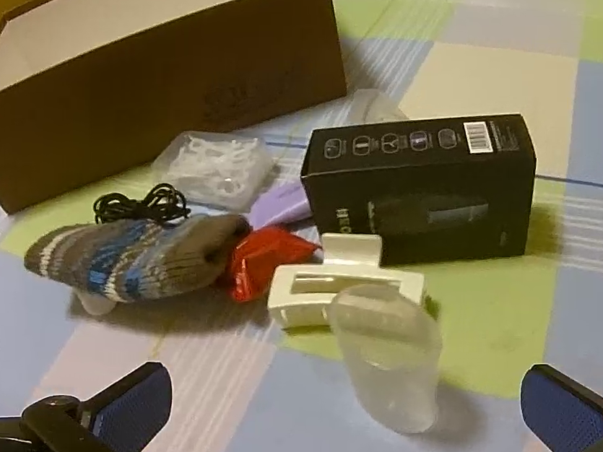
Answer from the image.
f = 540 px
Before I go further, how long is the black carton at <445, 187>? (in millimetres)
124 millimeters.

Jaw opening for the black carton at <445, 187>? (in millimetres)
84 millimeters.

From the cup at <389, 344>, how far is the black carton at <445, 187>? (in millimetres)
101 millimeters.

